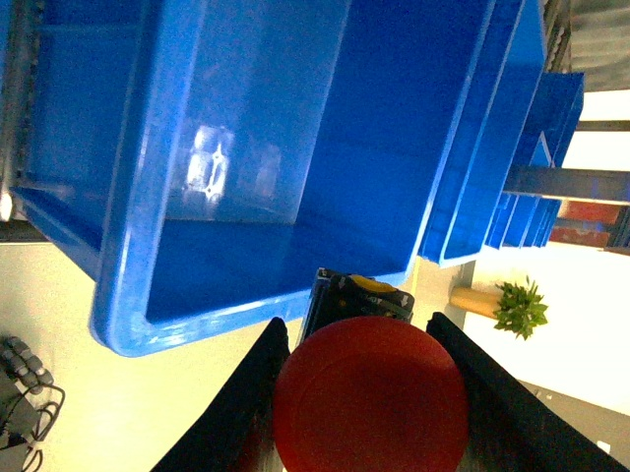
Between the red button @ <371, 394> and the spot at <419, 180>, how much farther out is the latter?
around 34.5cm
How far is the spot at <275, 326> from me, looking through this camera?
around 8.7cm
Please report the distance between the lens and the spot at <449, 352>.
around 8.1cm
